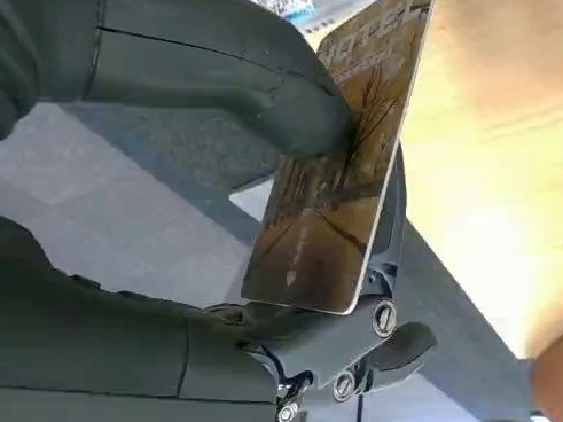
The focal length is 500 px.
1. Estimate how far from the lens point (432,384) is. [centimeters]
304.6
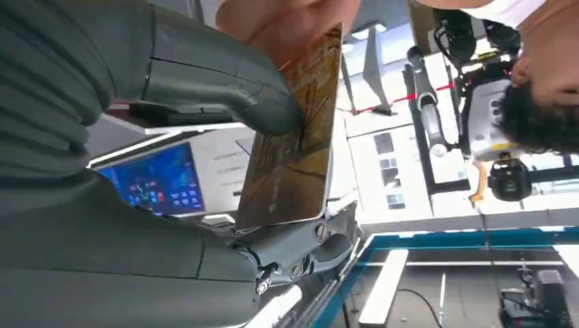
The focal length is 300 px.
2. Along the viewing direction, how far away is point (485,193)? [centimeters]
166.9
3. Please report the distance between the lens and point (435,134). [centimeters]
167.6
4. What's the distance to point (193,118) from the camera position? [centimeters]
103.2
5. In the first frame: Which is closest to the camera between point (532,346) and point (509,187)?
point (509,187)
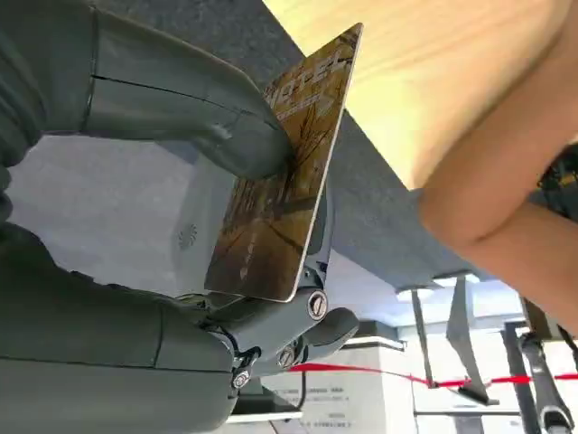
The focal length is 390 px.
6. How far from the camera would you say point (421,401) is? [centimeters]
535.7
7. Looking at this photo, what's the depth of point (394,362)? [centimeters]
544.3
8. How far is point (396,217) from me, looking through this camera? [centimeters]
247.9
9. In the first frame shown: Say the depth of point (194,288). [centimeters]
220.0
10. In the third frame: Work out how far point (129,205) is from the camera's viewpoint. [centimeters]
205.1
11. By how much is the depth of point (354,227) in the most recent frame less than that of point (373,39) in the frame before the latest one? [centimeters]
83.4
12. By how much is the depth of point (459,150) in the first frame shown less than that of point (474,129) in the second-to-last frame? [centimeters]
124.9
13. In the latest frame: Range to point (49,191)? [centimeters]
186.3
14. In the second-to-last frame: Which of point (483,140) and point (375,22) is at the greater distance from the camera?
point (375,22)
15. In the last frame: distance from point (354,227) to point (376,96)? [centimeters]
224.5
